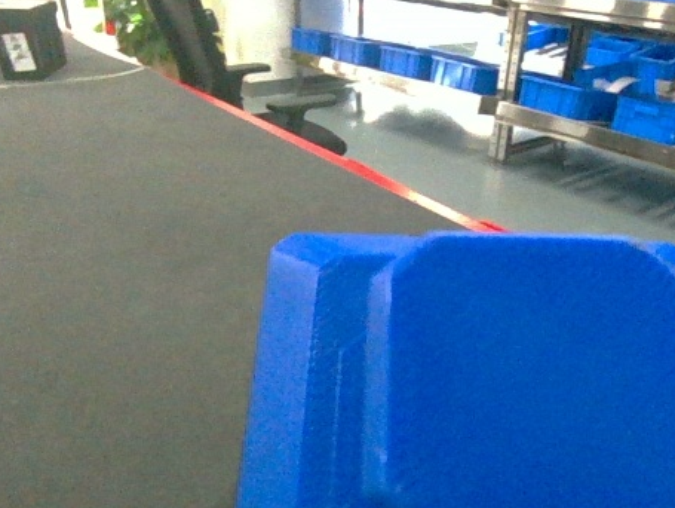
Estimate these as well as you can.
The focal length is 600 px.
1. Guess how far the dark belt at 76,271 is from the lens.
I'd estimate 23.1 inches.
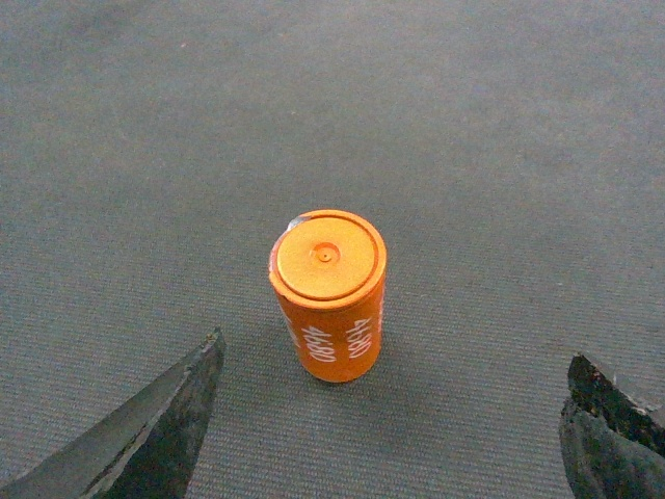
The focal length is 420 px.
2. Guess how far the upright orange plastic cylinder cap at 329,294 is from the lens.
I'd estimate 5.8 inches.
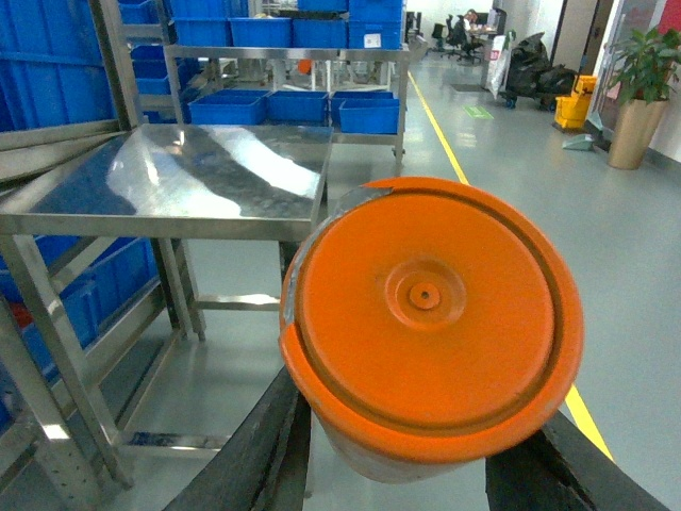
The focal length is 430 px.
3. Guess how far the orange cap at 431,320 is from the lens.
I'd estimate 2.6 inches.
